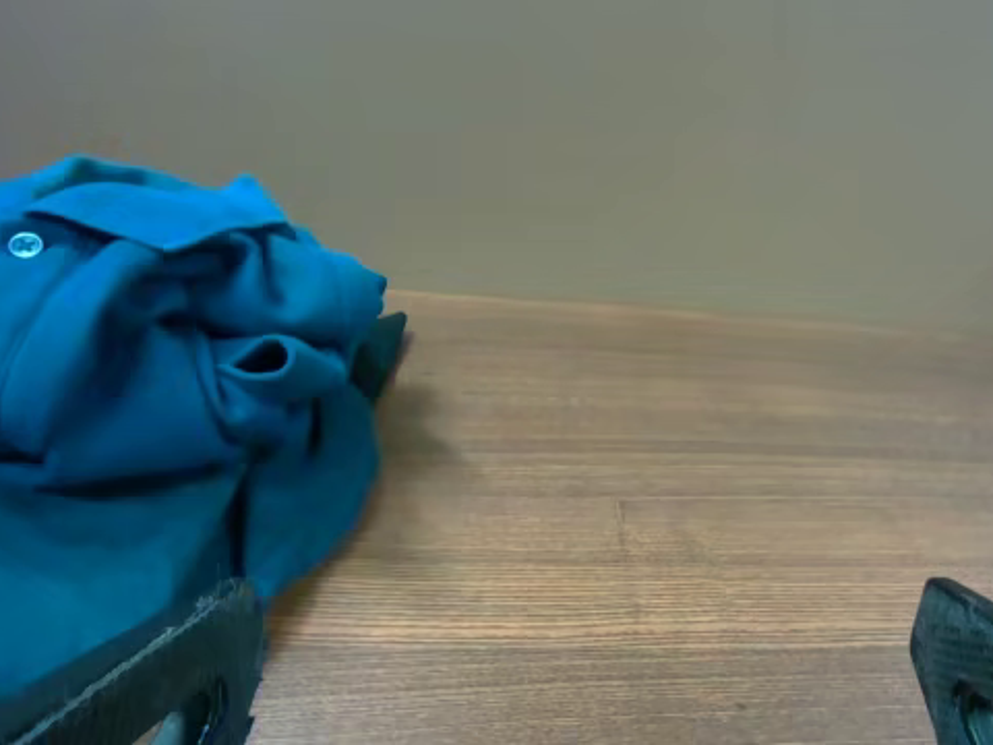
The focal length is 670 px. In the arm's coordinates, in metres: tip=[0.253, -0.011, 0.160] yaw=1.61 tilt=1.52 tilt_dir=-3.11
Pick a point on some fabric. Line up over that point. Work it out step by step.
Fabric: pixel (154, 448)
Going straight down, the gripper lands: below the image
Error right in the image ≈ -0.154 m
Error up in the image ≈ 0.138 m
Image right, in the arm's axes = (cos(yaw), sin(yaw)) = (cos(1.61), sin(1.61)) = (-0.039, 0.999)
Image up, in the arm's axes = (-sin(yaw), cos(yaw)) = (-0.999, -0.039)
Move = error right * image right + error up * image up = -0.154 * (-0.039, 0.999) + 0.138 * (-0.999, -0.039) = (-0.132, -0.159) m
Goal = tip + move = (0.253, -0.011) + (-0.132, -0.159) = (0.121, -0.170) m
Distance to move = sqrt((-0.132)^2 + (-0.159)^2) = 0.207 m
Lined up before the move (within 0.02 m)? 0.207 >= 0.02, so no
